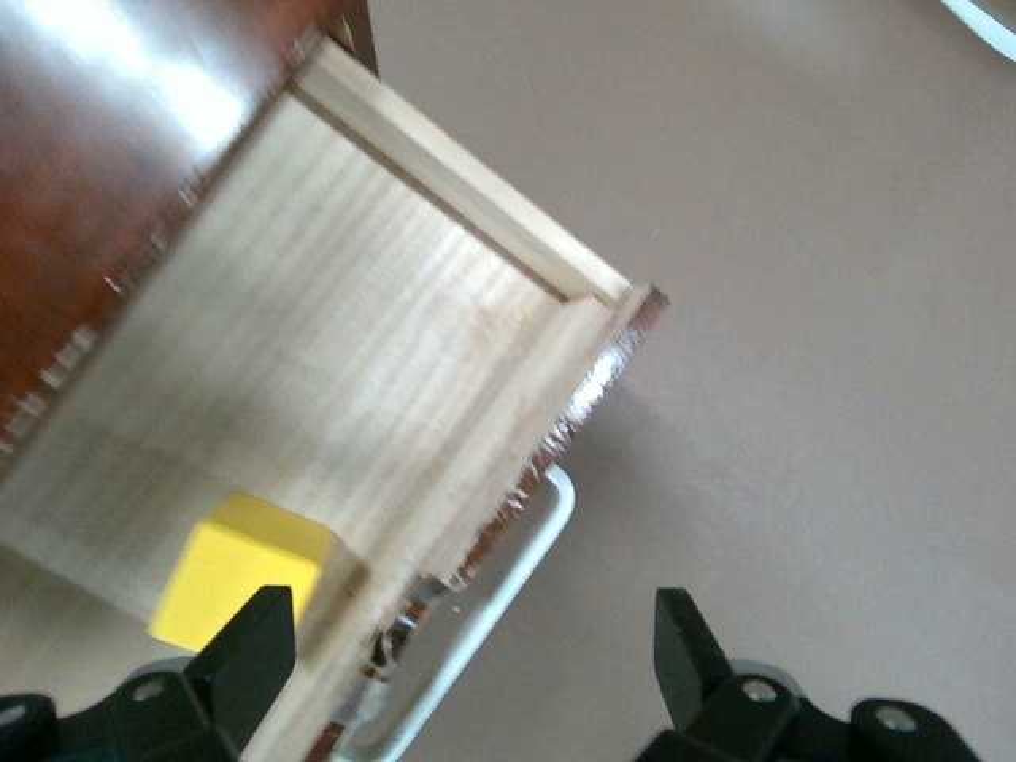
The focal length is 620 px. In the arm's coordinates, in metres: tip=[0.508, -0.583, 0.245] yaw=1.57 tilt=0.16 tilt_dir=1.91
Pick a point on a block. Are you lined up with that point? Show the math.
Block: at (251, 543)
Going straight down, the gripper lands at: (459, 547)
Error right in the image ≈ -0.080 m
Error up in the image ≈ 0.001 m
Image right, in the arm's axes = (cos(yaw), sin(yaw)) = (cos(1.57), sin(1.57)) = (0.001, 1.000)
Image up, in the arm's axes = (-sin(yaw), cos(yaw)) = (-1.000, 0.001)
Move = error right × image right + error up × image up = -0.080 × (0.001, 1.000) + 0.001 × (-1.000, 0.001) = (-0.001, -0.080) m
Target = tip + move = (0.508, -0.583) + (-0.001, -0.080) = (0.507, -0.663) m
Distance to move = √((-0.001)² + (-0.080)²) = 0.080 m
Lined up (within 0.02 m)? 0.080 ≥ 0.02, so no
